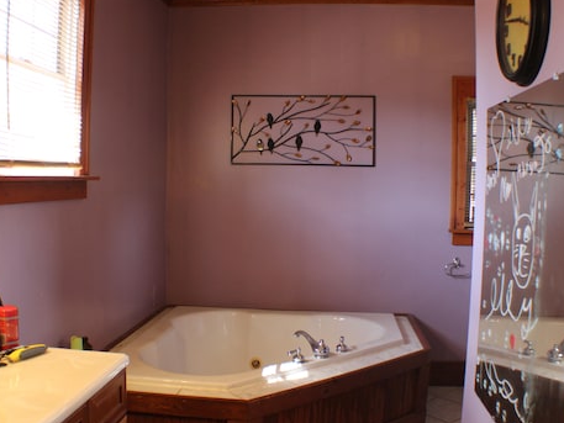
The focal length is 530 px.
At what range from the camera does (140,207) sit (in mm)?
3256

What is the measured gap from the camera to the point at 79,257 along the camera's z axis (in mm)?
2470

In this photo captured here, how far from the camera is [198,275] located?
12.3ft

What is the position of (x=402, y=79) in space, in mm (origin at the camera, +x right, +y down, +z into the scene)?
(831, -909, 3710)

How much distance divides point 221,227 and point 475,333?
2131 mm

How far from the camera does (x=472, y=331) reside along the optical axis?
2036 millimetres

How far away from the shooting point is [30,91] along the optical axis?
2005mm

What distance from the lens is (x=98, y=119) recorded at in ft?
8.56

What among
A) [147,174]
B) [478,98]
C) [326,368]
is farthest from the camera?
[147,174]

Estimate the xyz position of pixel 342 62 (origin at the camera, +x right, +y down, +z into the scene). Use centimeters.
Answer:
(41, -103, 370)

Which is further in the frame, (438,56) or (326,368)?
(438,56)

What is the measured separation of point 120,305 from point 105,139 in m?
0.93

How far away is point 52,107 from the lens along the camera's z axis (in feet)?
7.08

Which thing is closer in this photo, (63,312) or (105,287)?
(63,312)

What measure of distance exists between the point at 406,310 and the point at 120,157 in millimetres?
2193

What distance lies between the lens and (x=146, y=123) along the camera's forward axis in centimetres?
330

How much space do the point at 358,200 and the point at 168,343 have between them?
5.25 ft

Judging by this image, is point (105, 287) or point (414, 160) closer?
point (105, 287)

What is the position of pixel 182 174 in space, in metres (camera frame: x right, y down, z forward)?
(-0.71, -0.26, 3.75)

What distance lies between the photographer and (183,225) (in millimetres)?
3756

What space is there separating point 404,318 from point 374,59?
5.85 feet

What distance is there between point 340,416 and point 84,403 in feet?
5.16

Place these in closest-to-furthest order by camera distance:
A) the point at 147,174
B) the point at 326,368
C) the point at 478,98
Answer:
the point at 478,98 < the point at 326,368 < the point at 147,174
